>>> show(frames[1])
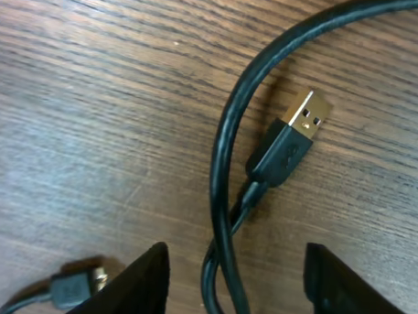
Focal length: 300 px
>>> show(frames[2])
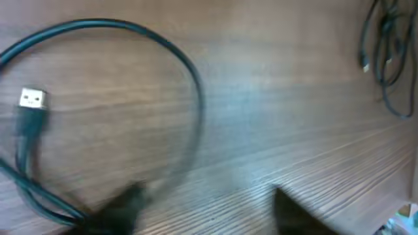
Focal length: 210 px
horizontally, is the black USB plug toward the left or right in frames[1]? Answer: right
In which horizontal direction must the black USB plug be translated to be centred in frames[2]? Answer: right
